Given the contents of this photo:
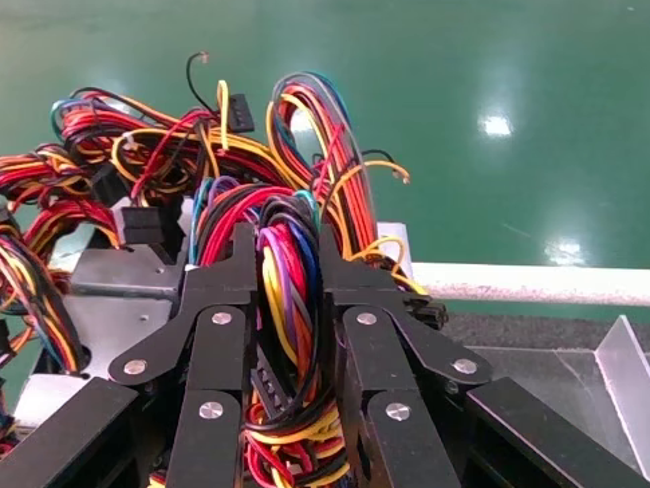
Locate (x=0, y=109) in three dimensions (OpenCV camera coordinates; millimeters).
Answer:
(-1278, -532, 2144)

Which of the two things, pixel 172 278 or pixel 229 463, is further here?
pixel 172 278

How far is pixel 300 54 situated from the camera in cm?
259.9

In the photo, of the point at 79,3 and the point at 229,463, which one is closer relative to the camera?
the point at 229,463

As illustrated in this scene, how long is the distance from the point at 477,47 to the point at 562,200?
0.969 metres

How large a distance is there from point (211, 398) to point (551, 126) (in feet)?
7.965

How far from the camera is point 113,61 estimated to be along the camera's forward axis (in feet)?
8.071

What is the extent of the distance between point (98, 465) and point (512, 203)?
6.760 ft

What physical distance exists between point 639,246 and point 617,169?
0.358m

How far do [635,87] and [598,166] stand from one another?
56.7 cm

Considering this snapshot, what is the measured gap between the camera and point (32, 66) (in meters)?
2.380

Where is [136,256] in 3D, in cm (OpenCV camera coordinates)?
(-10.5, 0.7, 31.4)

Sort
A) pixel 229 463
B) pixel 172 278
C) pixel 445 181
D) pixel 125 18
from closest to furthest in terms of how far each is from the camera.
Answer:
pixel 229 463
pixel 172 278
pixel 445 181
pixel 125 18

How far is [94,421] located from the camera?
83 mm

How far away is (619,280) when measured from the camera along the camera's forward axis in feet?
1.378

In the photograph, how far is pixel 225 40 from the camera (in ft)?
8.667

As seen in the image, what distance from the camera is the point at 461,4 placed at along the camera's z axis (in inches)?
116.07

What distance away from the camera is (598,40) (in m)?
2.741

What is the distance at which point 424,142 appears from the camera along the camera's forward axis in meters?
2.224

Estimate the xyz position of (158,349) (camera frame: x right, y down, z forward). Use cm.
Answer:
(-3.0, 1.9, 10.3)

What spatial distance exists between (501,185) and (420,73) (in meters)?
0.722

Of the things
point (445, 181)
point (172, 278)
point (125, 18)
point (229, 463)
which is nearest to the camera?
point (229, 463)

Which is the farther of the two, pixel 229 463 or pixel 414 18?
pixel 414 18
